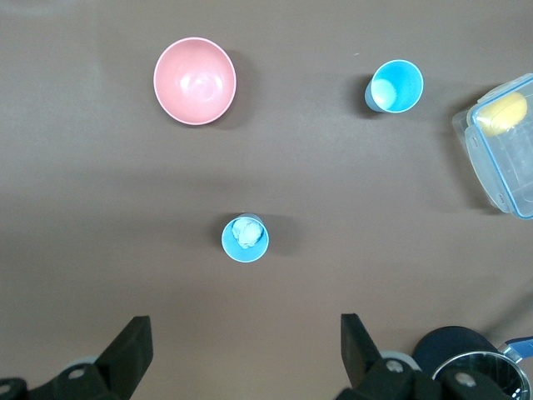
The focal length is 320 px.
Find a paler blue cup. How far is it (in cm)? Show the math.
Location: (395, 89)
Edge pixels: (394, 60), (394, 112)
Span in pixels = 112 - 60 = 52 px
Physical span ≈ 8.0 cm
Depth = focal length · physical span / span in pixels = 320 · 8.0 / 52 = 49.2 cm
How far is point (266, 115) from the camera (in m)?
0.565
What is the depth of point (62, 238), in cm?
62.2
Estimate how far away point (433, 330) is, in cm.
61.8
